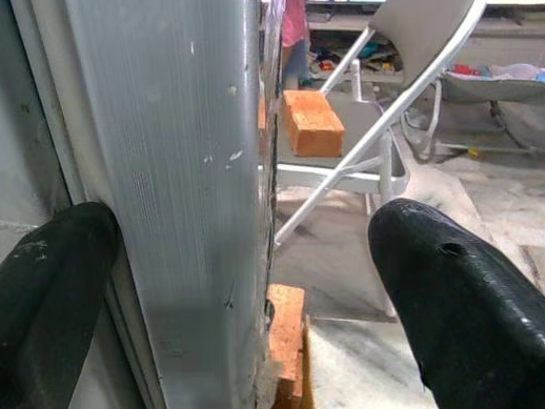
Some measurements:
1. Width across the brick located at (315, 129), please. Measure in inches.
4.7in
